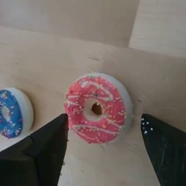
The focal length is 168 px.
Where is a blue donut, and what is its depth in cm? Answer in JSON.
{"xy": [10, 112], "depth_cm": 15.0}
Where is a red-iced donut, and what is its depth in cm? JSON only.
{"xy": [97, 107], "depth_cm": 11.6}
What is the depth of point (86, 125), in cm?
11.3
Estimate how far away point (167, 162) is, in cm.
7.4
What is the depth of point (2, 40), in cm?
17.4
